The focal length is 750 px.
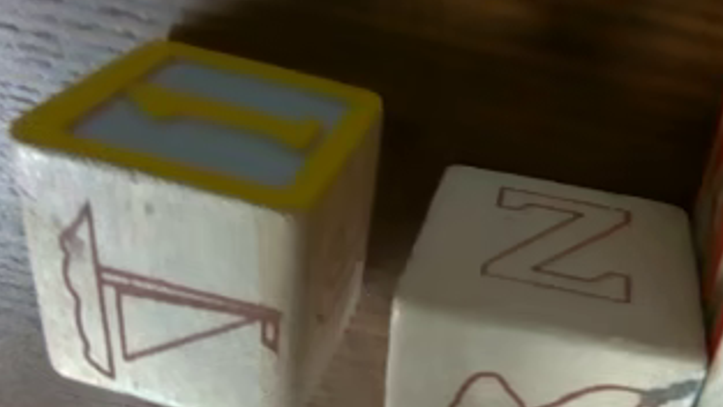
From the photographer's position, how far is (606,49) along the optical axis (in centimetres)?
8.3

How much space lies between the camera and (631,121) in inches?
3.39

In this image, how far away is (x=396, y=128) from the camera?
3.77 inches

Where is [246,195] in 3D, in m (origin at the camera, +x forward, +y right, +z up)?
(0.072, -0.010, 0.001)

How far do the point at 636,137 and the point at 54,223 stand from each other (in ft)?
0.21

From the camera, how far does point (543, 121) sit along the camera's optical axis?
0.09 metres

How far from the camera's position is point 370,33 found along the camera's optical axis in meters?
0.09

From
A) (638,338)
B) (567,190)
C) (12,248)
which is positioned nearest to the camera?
(638,338)

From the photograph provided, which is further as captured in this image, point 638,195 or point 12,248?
point 12,248

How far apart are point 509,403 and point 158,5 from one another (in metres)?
0.06

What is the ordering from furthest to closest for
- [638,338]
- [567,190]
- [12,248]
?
[12,248] > [567,190] > [638,338]

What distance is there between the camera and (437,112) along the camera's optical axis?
9.3 cm

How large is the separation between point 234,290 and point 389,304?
38mm

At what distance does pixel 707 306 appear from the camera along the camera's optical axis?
0.07 meters

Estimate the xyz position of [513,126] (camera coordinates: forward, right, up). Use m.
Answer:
(0.091, 0.019, 0.009)

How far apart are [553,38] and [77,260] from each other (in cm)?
5.6

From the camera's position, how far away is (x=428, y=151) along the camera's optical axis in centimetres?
9.6

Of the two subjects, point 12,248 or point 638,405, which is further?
point 12,248

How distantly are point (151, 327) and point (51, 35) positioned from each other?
1.76 inches

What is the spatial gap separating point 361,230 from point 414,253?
0.02 m

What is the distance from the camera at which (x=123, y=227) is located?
76 mm

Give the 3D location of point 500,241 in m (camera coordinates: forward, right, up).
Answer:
(0.079, 0.015, -0.004)

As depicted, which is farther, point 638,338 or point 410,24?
point 410,24
